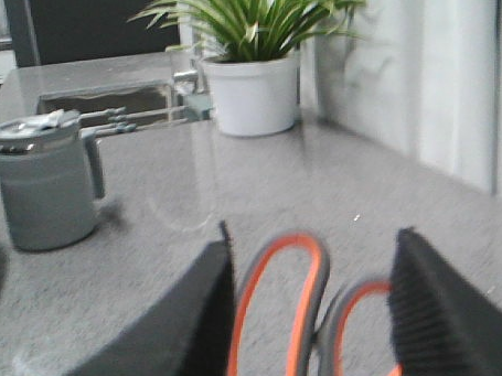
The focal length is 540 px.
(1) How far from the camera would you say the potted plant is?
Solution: The photo places the potted plant at a depth of 927 millimetres.
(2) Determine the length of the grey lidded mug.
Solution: The longest visible dimension of the grey lidded mug is 148 millimetres.
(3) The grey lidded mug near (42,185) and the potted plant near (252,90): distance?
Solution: The real-world distance between the grey lidded mug and the potted plant is approximately 423 millimetres.
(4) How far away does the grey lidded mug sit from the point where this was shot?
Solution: Along the camera's viewing axis, the grey lidded mug is 560 millimetres out.
